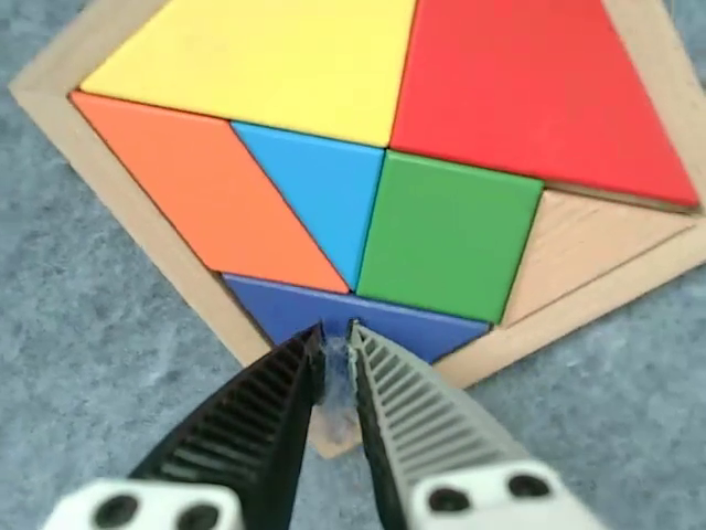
(1) Is the green square's width bigger than 2 centimetres? Yes or no?
Solution: Yes.
(2) Straight-line distance, the dark blue triangle @ (363, 319) to the yellow triangle @ (265, 65)? Round it. Spell it out.
Solution: Six centimetres.
(3) Not the pixel distance, the real one: how far is the red triangle @ (530, 88) from the green square @ (447, 239)? Round it. Spell it out.
Solution: Four centimetres.
(4) I'd like to know the distance between the light blue triangle @ (320, 187) and the orange parallelogram @ (210, 200). Round it. Spell it out.
Solution: Three centimetres.
